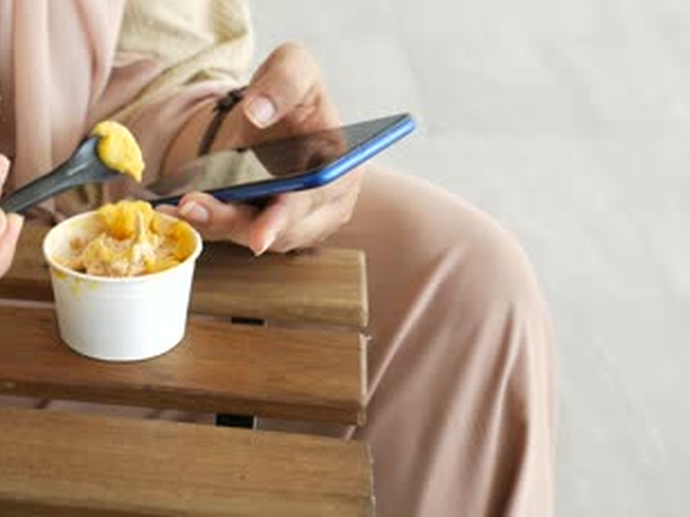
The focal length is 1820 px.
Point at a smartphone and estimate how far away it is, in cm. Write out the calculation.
Location: (282, 162)
Endpoints: (149, 196), (414, 127)
Span in the image = sqrt((414 - 149)**2 + (196 - 127)**2) = 274 px
Real span ~ 14.8 cm
Distance from the camera = focal length * real span / span in the image = 1820 * 14.8 / 274 = 98.3 cm
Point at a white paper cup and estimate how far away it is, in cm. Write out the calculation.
Location: (117, 302)
Endpoints: (43, 255), (183, 333)
Span in the image = sqrt((183 - 43)**2 + (333 - 255)**2) = 160 px
Real span ~ 8.0 cm
Distance from the camera = focal length * real span / span in the image = 1820 * 8.0 / 160 = 91.0 cm
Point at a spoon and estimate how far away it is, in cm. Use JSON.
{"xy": [59, 180], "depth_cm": 97.1}
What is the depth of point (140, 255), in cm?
91.9
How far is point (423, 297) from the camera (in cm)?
106.5
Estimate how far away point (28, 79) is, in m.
1.140
